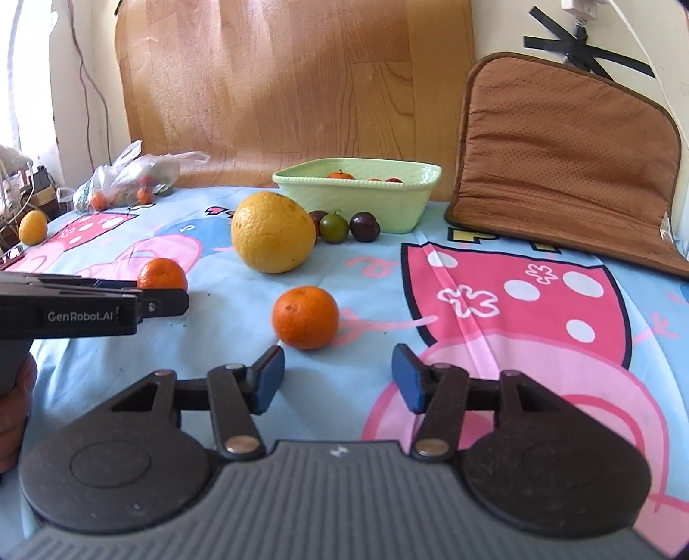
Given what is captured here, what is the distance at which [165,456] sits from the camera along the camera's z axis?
49mm

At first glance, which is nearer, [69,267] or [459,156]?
[69,267]

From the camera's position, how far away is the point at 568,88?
11.28 inches

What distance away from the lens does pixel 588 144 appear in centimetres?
30.9

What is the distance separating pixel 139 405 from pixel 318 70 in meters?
0.486

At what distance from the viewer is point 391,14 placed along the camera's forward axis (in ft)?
1.057

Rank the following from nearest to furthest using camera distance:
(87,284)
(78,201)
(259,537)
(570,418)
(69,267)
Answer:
(259,537), (570,418), (87,284), (69,267), (78,201)

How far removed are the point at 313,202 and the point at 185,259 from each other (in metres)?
0.137

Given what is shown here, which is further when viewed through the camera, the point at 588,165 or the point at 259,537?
the point at 588,165

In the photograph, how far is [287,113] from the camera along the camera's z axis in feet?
1.552

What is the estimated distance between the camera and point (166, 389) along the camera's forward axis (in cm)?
7.4

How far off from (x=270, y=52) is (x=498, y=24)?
34.9 centimetres

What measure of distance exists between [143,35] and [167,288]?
0.679 m

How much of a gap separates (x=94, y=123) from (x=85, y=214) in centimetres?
35.9

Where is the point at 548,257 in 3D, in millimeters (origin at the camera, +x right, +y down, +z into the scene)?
(195, -18, 249)

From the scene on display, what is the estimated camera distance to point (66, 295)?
0.102 m

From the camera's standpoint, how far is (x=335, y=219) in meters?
0.284

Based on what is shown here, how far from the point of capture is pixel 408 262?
25.3 cm

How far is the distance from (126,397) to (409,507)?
0.230 feet

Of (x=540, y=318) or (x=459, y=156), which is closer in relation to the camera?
(x=540, y=318)

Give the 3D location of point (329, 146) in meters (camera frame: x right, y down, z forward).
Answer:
(-0.011, -0.210, 0.485)

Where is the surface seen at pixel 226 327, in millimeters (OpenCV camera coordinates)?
(-70, 32, 194)

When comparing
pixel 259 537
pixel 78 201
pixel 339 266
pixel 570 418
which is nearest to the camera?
pixel 259 537
